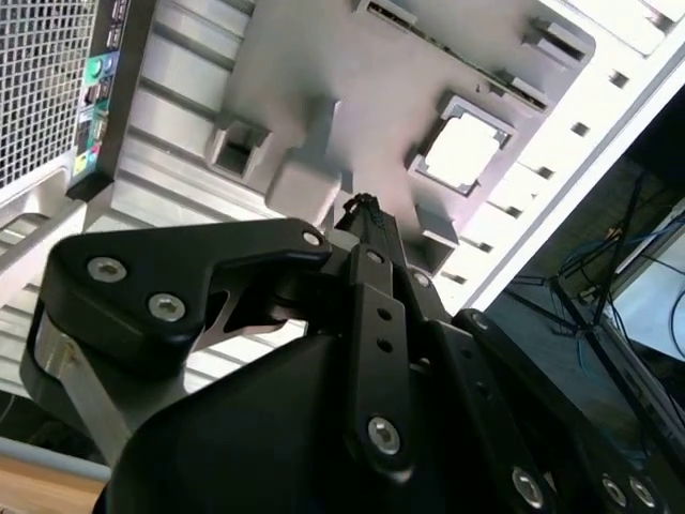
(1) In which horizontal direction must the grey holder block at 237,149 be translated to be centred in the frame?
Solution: right
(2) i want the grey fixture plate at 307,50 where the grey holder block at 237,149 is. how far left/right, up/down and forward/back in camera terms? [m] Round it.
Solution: 0.05 m left, 0.06 m down and 0.02 m forward
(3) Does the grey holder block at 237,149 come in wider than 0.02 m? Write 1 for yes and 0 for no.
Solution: 1
